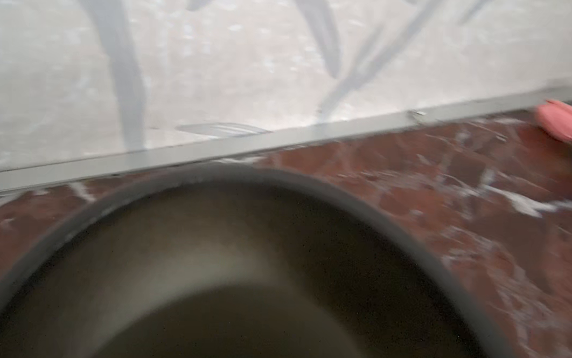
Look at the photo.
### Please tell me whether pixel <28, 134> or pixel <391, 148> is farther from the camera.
pixel <391, 148>

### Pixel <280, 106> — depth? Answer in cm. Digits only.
37.9

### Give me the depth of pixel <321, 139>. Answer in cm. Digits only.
39.1

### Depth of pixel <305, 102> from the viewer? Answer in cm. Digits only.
38.8

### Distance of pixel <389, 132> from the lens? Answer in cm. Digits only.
40.2

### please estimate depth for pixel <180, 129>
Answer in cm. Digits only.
35.1

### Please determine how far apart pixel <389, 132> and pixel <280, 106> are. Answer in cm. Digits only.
11.8

